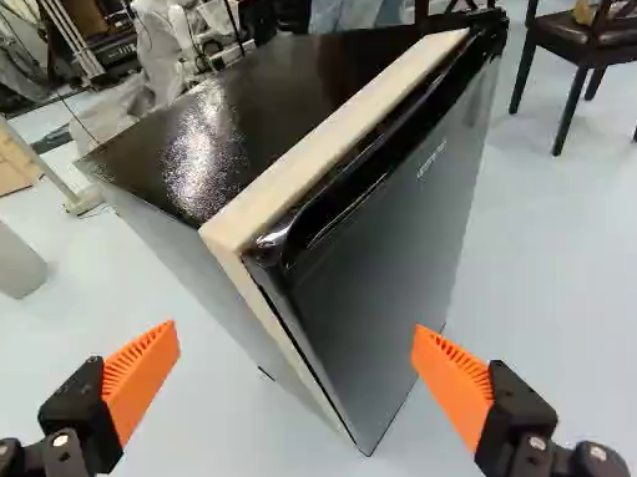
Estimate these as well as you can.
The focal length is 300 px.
Find the real distance, not the image one, between the point at [488, 223] and the point at [202, 399]. 1.242 m
Tell me how far into the scene the point at [488, 223] sits, measured from the camera. 1.226 m
Find out if the point at [167, 218] is farther than 0.7 m from the camera no
